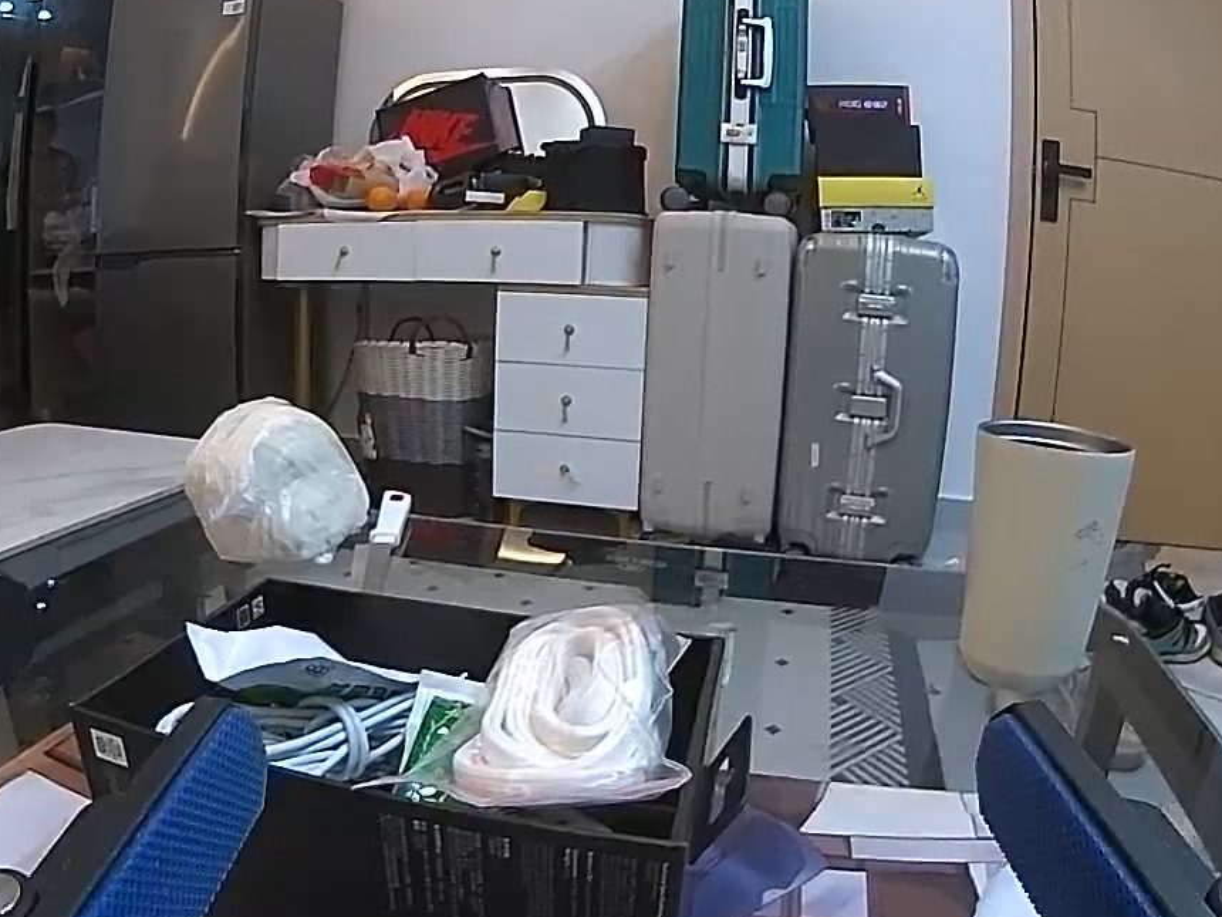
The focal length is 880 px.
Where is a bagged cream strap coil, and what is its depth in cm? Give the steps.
Location: (577, 691)
Edge pixels: (485, 708), (667, 702)
Apparent span = √((667 - 485)² + (708 - 702)²) = 182 px
Actual span ≈ 4.7 cm
Distance from the camera = focal length × actual span / apparent span = 880 × 4.7 / 182 = 22.7 cm
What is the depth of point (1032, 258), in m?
2.000
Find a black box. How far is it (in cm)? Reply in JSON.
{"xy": [513, 916], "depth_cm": 18.7}
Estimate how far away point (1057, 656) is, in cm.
39.1
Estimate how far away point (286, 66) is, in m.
1.981
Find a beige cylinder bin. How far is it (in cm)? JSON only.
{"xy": [1050, 486], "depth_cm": 36.6}
